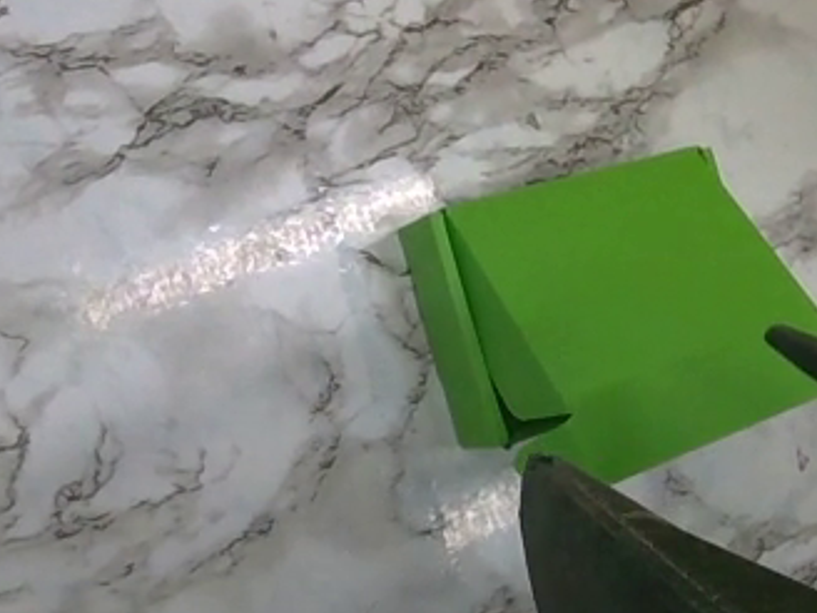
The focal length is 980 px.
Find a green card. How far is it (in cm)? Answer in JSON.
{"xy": [596, 305], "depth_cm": 31.4}
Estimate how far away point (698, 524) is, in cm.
38.1
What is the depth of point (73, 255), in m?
0.300
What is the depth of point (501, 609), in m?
0.343
